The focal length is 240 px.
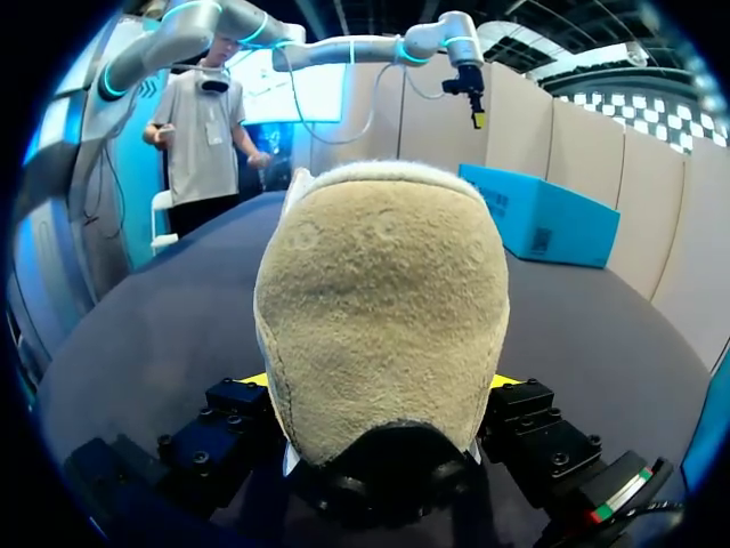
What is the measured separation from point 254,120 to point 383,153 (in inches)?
41.21

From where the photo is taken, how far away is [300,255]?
5.5 centimetres

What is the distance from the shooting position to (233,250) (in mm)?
312

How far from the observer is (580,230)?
0.333 metres

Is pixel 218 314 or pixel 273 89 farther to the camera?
pixel 273 89

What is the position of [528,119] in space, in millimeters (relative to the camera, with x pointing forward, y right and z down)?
(1407, 1255, -1374)

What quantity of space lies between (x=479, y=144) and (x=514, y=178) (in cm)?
153.5

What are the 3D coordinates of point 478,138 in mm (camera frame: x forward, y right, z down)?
(1498, 746, -1088)

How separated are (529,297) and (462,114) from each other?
71.11 inches

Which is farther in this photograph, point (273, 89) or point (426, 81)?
point (426, 81)

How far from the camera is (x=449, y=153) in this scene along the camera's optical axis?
161.1 centimetres

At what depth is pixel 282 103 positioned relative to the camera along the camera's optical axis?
1.304 metres

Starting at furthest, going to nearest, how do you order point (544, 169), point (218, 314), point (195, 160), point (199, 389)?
point (544, 169) → point (195, 160) → point (218, 314) → point (199, 389)

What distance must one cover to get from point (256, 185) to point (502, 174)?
206.4 cm

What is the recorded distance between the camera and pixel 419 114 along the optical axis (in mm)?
1517

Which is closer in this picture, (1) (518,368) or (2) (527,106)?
(1) (518,368)

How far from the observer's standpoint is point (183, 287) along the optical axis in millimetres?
215

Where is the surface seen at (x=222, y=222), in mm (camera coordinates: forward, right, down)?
(449, -358, -134)

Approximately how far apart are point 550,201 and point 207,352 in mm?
480

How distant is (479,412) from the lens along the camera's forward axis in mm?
64

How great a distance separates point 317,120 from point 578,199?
1.806m

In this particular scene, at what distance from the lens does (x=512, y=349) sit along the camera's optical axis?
6.83 inches

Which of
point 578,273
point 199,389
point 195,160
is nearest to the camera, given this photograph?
point 199,389
